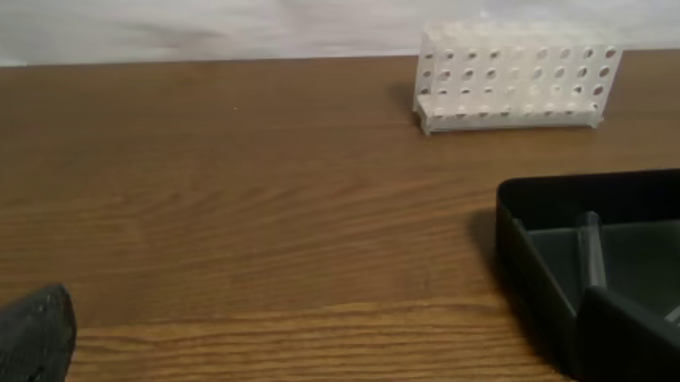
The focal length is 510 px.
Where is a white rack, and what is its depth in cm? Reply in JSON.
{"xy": [509, 76], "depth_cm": 46.2}
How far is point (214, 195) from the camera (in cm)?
39.9
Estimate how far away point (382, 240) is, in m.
0.359
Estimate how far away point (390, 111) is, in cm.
52.5
